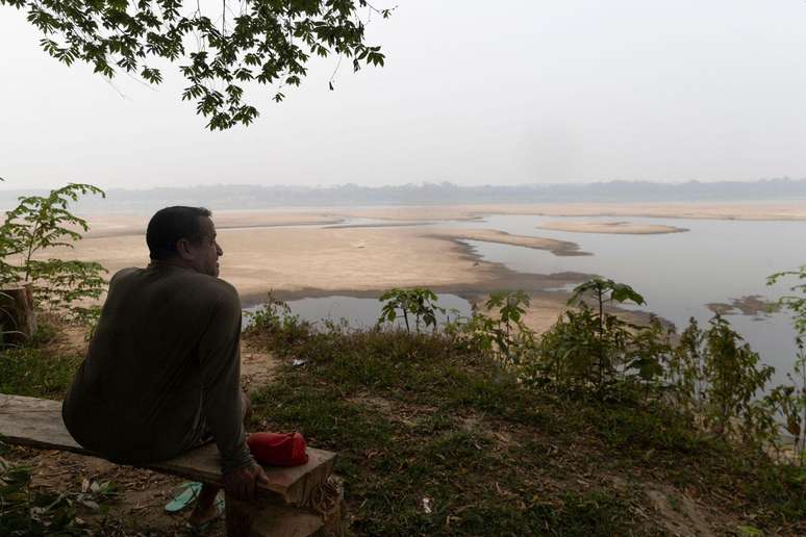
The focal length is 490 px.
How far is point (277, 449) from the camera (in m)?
2.270
